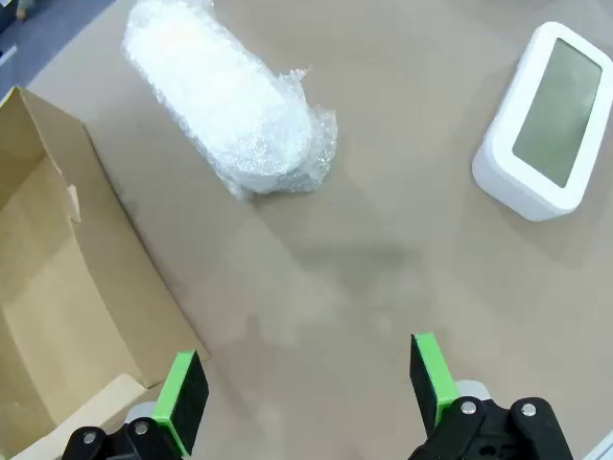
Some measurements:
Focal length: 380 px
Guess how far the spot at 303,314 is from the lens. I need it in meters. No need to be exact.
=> About 0.25m.
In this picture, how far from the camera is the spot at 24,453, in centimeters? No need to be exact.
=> The depth is 17cm.
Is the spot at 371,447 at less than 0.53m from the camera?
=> Yes
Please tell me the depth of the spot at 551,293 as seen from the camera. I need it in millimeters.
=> 222mm, roughly.
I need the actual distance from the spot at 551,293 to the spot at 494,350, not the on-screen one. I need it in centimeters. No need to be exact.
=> My estimate is 6cm.
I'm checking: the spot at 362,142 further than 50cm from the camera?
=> No
